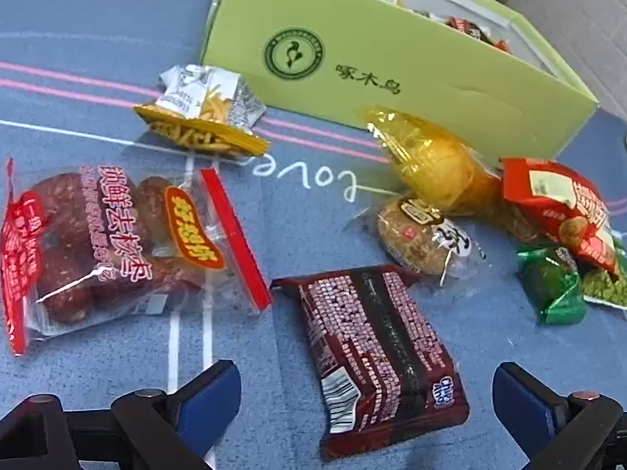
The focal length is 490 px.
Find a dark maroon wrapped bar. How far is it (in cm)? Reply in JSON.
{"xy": [375, 348], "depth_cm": 18.9}
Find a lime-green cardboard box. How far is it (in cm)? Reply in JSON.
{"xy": [394, 65], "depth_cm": 29.2}
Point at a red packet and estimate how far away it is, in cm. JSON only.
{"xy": [559, 203], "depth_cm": 28.8}
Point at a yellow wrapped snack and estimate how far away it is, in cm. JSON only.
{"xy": [434, 157], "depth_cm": 25.7}
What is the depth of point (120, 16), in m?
0.29
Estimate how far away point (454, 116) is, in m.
0.33
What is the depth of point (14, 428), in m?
0.07
